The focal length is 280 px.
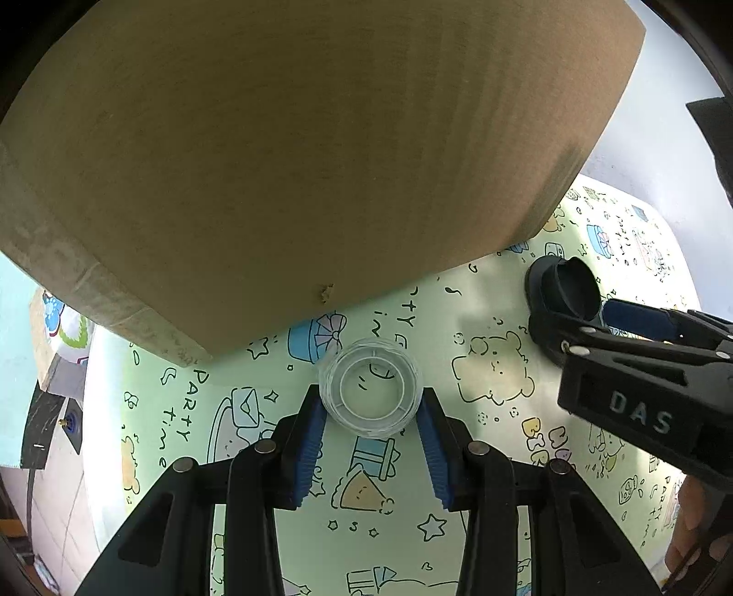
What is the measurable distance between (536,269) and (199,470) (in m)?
0.185

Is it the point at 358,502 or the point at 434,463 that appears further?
the point at 358,502

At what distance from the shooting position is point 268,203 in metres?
0.064

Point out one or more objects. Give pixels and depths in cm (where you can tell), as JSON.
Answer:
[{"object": "party-print tablecloth", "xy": [495, 284], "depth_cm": 14.5}, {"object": "large cardboard box", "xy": [298, 161], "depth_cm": 5.8}, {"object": "clear tape roll", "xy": [370, 388]}]

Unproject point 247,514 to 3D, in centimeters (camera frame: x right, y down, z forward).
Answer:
(-2.8, 4.8, 4.8)

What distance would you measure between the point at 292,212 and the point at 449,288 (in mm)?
97

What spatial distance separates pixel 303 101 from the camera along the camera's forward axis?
4.5 cm

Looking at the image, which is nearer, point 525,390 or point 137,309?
point 137,309

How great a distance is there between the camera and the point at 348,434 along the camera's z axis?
0.117 meters

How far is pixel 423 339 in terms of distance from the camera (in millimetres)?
134

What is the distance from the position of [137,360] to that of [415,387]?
0.522 ft

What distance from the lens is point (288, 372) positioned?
12.6cm

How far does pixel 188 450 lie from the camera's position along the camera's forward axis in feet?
0.361

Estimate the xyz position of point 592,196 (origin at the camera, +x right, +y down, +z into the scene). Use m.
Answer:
(0.210, -0.104, 0.182)

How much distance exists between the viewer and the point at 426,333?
0.135 m

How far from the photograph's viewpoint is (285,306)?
0.110 meters

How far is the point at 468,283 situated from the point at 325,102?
0.121 meters
